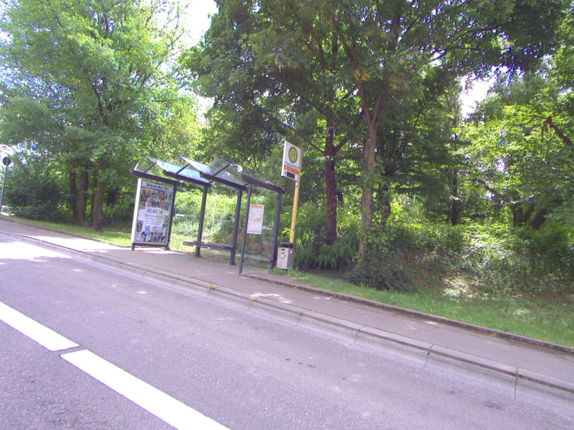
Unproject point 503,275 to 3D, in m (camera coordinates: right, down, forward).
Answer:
(6.67, 1.78, 10.47)

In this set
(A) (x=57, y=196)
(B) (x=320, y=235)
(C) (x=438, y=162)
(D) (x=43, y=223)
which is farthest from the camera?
(A) (x=57, y=196)

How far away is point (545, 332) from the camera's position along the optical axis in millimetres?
5980

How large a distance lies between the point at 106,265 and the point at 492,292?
1029 centimetres

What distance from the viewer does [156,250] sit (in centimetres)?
1230

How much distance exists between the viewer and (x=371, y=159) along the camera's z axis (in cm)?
953

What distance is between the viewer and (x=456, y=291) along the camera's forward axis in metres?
10.0

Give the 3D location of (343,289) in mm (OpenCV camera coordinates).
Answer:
(1299, 1629, 7935)

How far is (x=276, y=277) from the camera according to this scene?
8720 millimetres

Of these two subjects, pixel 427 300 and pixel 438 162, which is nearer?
pixel 427 300

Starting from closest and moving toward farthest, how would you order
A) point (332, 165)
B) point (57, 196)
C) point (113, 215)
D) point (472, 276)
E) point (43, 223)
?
1. point (472, 276)
2. point (332, 165)
3. point (43, 223)
4. point (57, 196)
5. point (113, 215)

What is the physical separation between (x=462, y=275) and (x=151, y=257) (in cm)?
953

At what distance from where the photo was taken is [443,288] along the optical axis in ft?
34.0

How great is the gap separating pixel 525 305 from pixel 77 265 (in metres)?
11.1

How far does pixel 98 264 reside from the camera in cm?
880

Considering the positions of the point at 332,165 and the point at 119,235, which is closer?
the point at 332,165

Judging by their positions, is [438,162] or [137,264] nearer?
[137,264]

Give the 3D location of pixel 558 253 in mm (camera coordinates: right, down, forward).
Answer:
(9004, 1226, 11207)

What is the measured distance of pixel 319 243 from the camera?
12650 millimetres

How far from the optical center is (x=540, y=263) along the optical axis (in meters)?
10.9

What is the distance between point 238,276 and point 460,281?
6894 millimetres

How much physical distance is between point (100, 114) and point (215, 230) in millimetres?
7149

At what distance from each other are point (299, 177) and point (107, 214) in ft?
52.3
